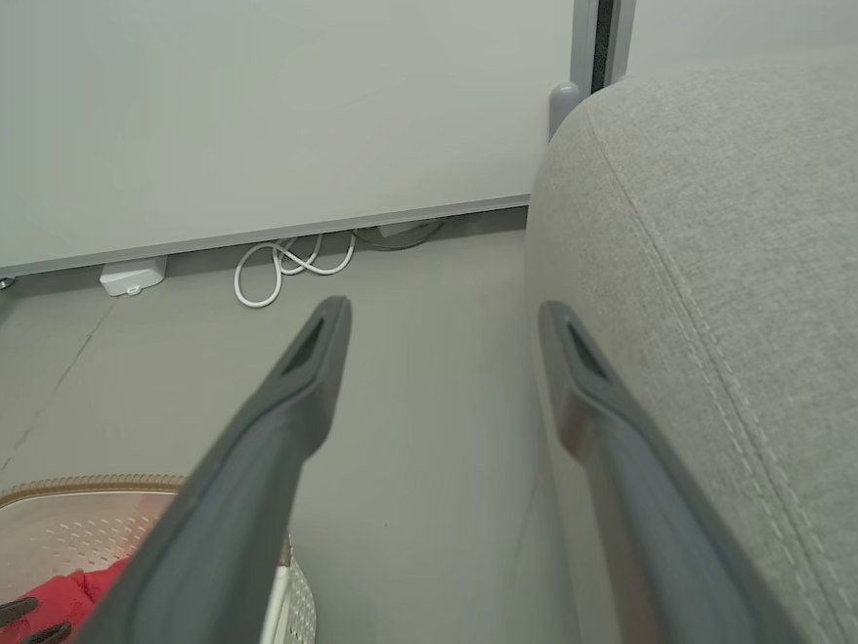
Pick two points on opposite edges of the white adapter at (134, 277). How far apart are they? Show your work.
True span ≈ 9.8 cm
Edge pixels: (101, 282), (165, 273)
Span in the image = sqrt((165 - 101)^2 + (282 - 273)^2) = 65 px
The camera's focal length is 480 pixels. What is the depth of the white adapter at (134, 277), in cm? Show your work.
Depth = focal length * true span / span in the image = 480 * 9.8 / 65 = 72.4 cm
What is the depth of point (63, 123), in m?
0.59
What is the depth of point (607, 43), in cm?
59.2
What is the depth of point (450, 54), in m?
0.57
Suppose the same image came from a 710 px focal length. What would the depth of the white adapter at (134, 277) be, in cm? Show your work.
Depth = focal length * true span / span in the image = 710 * 9.8 / 65 = 107.0 cm
